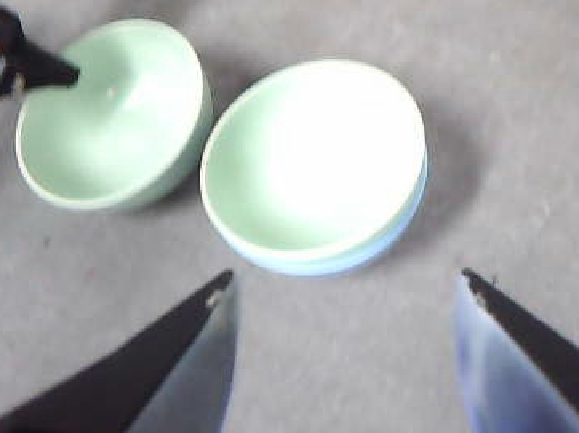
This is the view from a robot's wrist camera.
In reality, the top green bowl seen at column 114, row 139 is 0.122 m wide.
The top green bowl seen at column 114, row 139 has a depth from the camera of 0.514 m.
